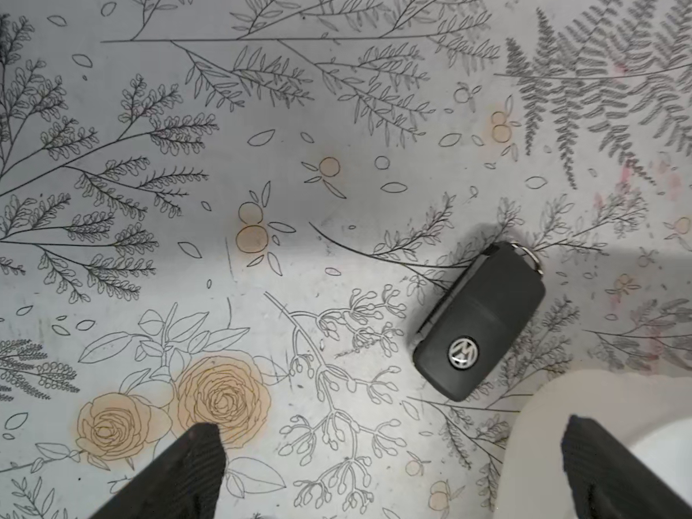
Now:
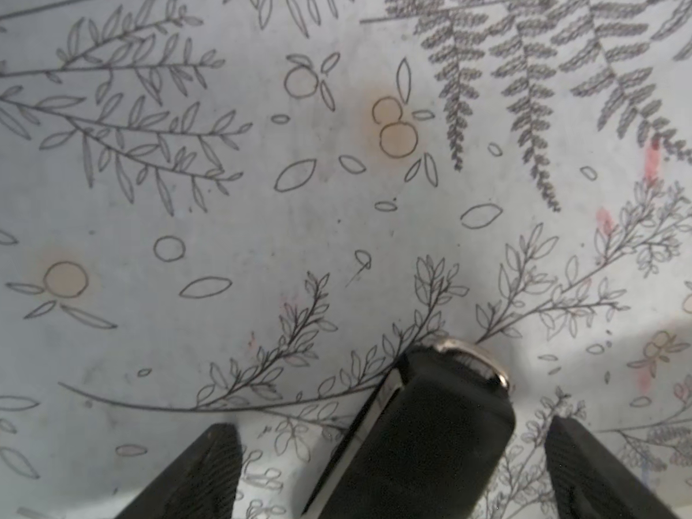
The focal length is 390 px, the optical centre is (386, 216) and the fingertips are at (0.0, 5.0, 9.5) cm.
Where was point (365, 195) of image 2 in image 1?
[481, 158]
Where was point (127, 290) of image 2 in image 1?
[356, 180]
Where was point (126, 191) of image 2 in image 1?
[370, 129]
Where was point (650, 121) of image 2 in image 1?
[625, 152]
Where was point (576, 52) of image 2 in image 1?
[591, 110]
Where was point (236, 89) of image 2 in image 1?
[431, 92]
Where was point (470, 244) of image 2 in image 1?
[528, 197]
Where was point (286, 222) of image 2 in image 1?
[440, 163]
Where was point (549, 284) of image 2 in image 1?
[566, 229]
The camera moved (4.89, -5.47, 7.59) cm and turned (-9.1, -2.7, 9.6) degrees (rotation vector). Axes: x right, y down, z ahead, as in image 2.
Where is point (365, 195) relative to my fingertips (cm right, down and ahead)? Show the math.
Same point in image 1: (481, 158)
Lens distortion: small
Corrected for the turn = (481, 158) rotated by (9.1, 2.7, -9.6) degrees = (488, 74)
Disparity in x = 488 - 365 = 123 px
Pixels from centre = 488 - 386 = 102 px
Depth = (focal length * move right - pixels from centre * move ahead) / disparity = (390 * 4.89 - 102 * 7.59) / 123 = (1907.1 - 774.18) / 123 = 1132.92 / 123 = 9.2 cm
Right of the camera = (x - centre x) * depth / focal length = (365 - 386) * 9.2 / 390 = -0.5 cm
Down from the camera = (y - centre y) * depth / focal length = (195 - 216) * 9.2 / 390 = -0.5 cm
Offset = (right, down, depth) - fingertips = (-0.5, -0.5, 9.2) - (0.0, 5.0, 9.5) = (-0.5, -5.5, -0.3) cm
Between the fingers? no
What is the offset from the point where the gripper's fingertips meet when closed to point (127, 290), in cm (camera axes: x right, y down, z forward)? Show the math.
Same point in image 1: (356, 180)
Lens distortion: small
Corrected for the turn = (356, 180) rotated by (9.1, 2.7, -9.6) degrees = (363, 121)
Disparity in x = 363 - 127 = 236 px
Pixels from centre = 363 - 386 = -23 px
Depth = (focal length * move right - pixels from centre * move ahead) / disparity = (390 * 4.89 - (-23) * 7.59) / 236 = (1907.1 - (-174.57)) / 236 = 2081.67 / 236 = 8.8 cm
Right of the camera = (x - centre x) * depth / focal length = (127 - 386) * 8.8 / 390 = -5.8 cm
Down from the camera = (y - centre y) * depth / focal length = (290 - 216) * 8.8 / 390 = 1.7 cm
Offset = (right, down, depth) - fingertips = (-5.8, 1.7, 8.8) - (0.0, 5.0, 9.5) = (-5.8, -3.3, -0.7) cm
Between the fingers? no
